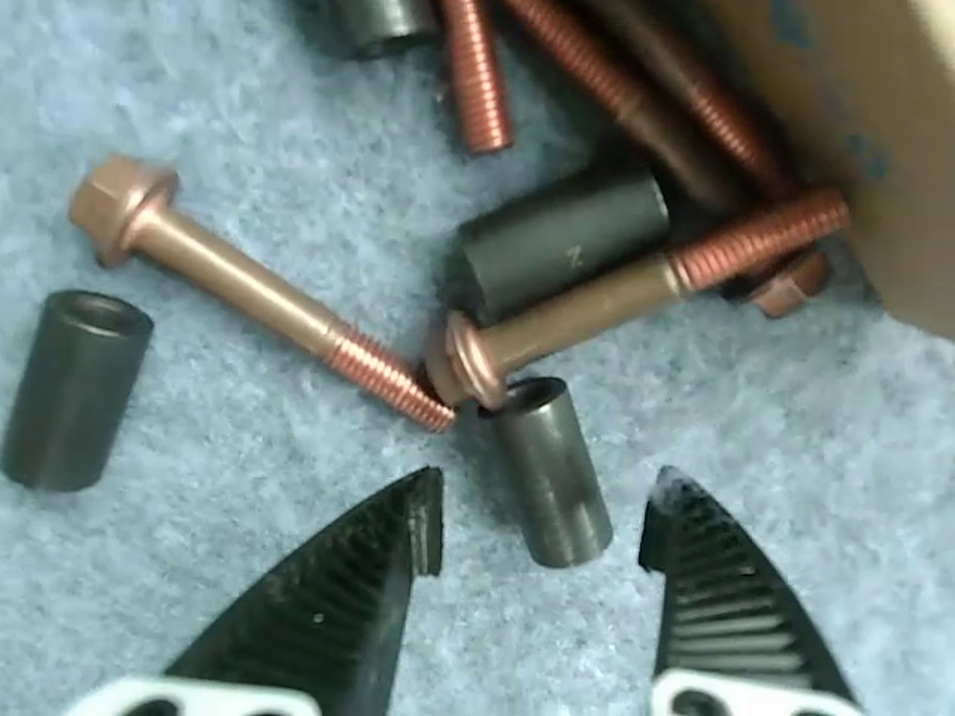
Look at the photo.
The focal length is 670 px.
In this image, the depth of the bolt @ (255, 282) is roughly 120 mm.
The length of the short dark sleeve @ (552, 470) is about 36 mm.
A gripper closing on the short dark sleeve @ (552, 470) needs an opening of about 15 mm.
